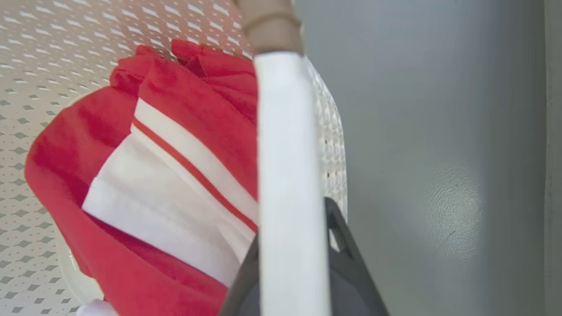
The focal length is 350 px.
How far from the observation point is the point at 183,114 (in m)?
0.176

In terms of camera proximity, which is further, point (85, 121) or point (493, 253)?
point (493, 253)

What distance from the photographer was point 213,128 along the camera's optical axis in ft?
0.584

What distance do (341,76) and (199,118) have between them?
0.637 ft

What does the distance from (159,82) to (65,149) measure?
0.072m

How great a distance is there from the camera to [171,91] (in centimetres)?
18.3

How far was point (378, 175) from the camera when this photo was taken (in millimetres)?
339

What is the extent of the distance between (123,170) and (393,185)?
0.829ft

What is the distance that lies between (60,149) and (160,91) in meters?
0.073

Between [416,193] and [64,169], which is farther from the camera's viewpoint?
[416,193]

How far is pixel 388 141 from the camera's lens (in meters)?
0.332

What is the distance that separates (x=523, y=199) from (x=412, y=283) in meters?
0.128

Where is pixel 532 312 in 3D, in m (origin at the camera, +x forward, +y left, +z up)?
(0.288, -0.225, -0.138)

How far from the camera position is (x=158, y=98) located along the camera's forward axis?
0.178m

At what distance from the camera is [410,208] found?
33.4 cm

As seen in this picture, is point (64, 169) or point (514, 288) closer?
point (64, 169)

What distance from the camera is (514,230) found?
30.3 centimetres

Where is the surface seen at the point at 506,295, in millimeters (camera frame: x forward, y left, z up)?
(298, -207, -125)

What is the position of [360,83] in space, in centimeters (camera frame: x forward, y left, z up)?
(32.8, -7.5, 6.9)

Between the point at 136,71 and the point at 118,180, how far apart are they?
0.068 m

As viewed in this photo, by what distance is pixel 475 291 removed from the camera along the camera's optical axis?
309 mm
